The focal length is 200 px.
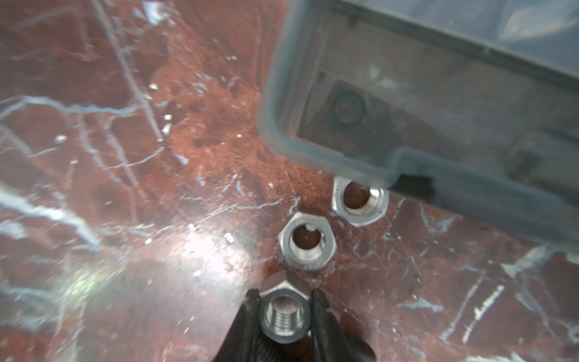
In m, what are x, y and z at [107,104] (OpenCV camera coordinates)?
(-0.089, -0.038, 0.105)

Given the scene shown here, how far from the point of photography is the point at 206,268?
10.8 centimetres

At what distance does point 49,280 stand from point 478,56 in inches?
9.60

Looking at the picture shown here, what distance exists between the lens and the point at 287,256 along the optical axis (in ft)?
0.301

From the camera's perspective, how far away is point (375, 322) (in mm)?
104

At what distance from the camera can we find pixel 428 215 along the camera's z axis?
98mm

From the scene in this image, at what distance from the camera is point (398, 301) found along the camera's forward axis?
0.102 m

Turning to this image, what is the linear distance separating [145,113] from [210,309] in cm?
10.2

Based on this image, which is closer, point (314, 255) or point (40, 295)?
point (314, 255)

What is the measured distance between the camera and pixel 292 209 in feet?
0.336

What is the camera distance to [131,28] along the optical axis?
101 millimetres

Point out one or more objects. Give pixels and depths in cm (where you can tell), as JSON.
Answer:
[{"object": "organiser case", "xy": [313, 147]}, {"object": "shiny nut", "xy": [283, 320], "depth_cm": 9.0}, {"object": "marble table", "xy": [141, 219], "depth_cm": 10.9}]

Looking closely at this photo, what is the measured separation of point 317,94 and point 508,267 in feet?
0.391

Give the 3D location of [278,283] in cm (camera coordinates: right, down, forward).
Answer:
(-0.2, 4.2, 9.1)

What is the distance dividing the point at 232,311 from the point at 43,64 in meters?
0.156

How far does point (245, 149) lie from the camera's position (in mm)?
102

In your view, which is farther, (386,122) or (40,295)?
(40,295)
